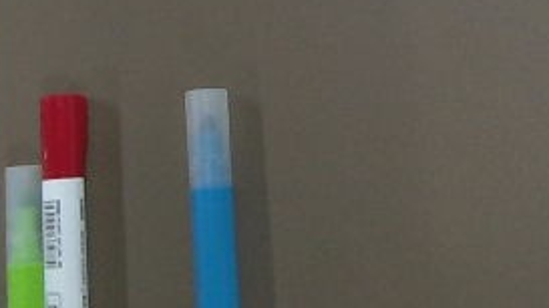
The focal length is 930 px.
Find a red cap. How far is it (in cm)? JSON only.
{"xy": [63, 113], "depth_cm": 34.2}
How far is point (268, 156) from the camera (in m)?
0.339
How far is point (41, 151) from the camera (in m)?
0.343
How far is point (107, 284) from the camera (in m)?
0.342
